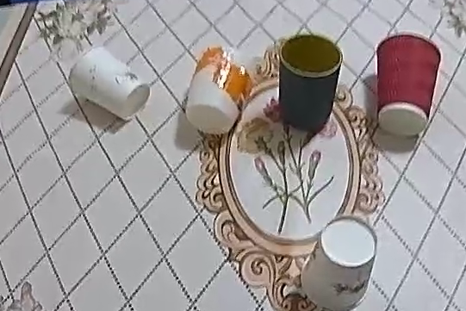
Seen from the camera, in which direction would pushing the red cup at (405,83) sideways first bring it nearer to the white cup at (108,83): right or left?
Left.
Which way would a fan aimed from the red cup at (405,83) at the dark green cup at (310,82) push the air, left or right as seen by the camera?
Left.
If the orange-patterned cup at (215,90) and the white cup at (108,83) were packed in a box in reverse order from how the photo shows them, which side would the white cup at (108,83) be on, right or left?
Right.
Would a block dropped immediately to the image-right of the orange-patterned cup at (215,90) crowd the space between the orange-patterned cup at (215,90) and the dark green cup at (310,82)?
Yes.
